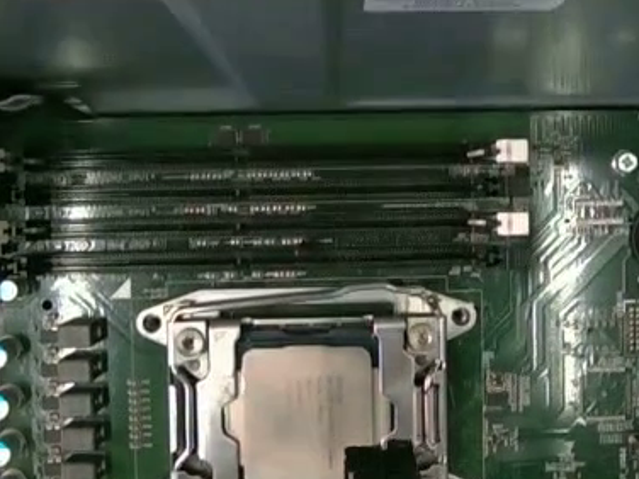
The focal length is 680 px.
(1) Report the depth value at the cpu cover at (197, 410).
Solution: approx. 20.4 cm
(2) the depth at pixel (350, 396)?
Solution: approx. 20.1 cm
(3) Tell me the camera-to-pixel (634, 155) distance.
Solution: approx. 20.3 cm
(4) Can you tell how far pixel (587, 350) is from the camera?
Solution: approx. 20.8 cm
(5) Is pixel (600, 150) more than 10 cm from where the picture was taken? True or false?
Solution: true
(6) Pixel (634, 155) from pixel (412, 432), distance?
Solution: approx. 10.9 cm
